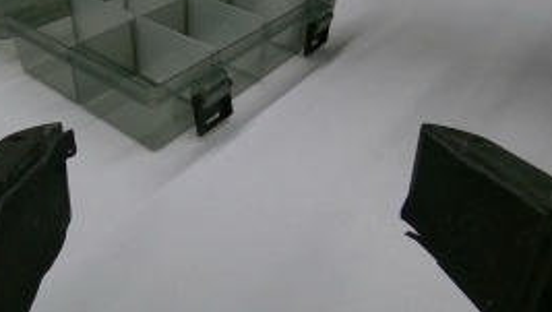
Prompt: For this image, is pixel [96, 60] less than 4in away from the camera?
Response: no

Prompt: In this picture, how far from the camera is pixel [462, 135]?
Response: 3.9in

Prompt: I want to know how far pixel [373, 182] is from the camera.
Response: 9.3in

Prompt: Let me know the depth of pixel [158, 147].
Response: 9.2in

